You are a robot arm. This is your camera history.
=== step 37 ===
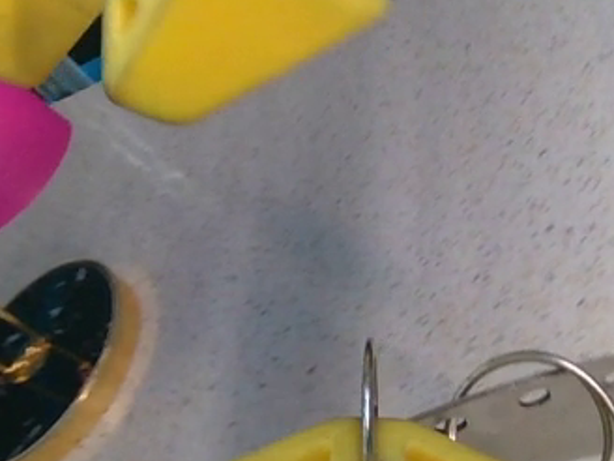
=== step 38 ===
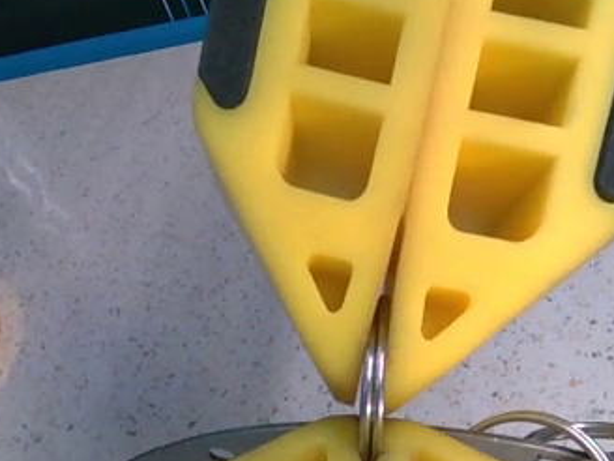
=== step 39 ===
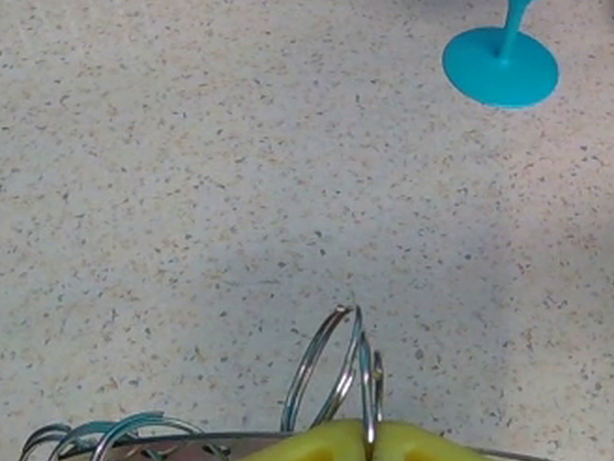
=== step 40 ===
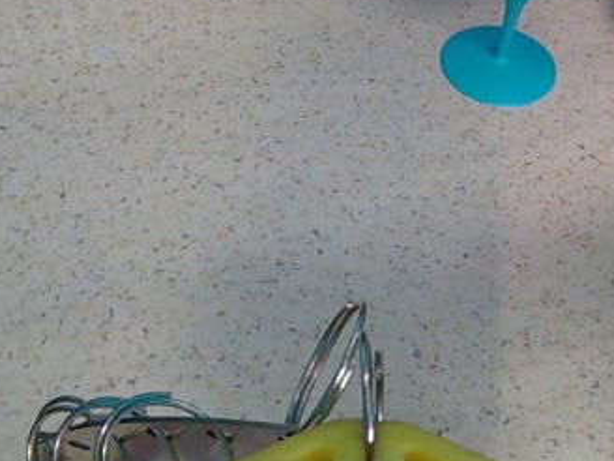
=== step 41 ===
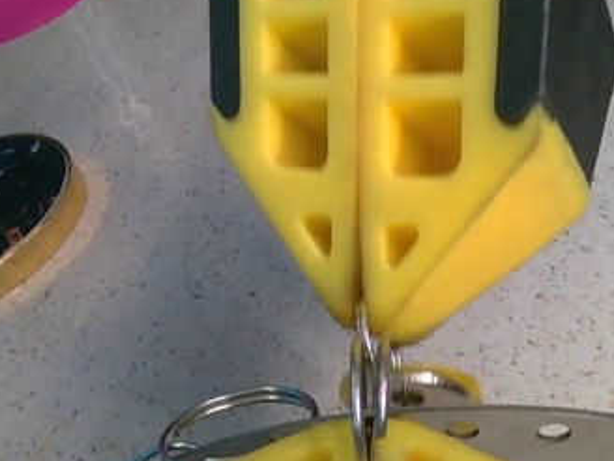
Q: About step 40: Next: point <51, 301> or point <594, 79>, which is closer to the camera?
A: point <51, 301>
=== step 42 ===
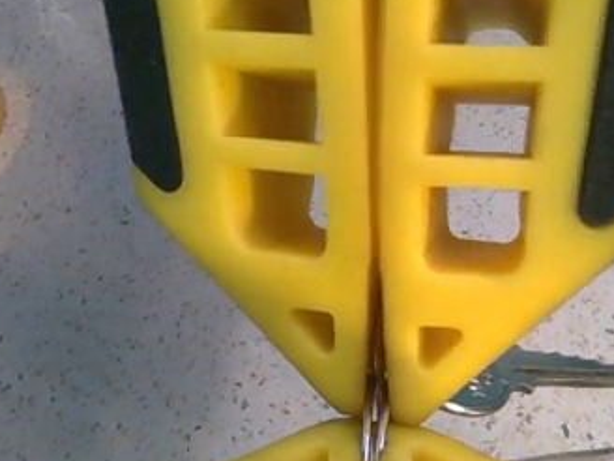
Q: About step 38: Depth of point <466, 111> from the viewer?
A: 77 millimeters
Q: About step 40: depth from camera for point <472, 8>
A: 494 millimeters
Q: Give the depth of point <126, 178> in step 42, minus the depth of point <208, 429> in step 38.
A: 54 millimeters
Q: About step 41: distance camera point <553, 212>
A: 98 millimeters
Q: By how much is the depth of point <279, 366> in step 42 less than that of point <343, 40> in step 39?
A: 154 millimeters
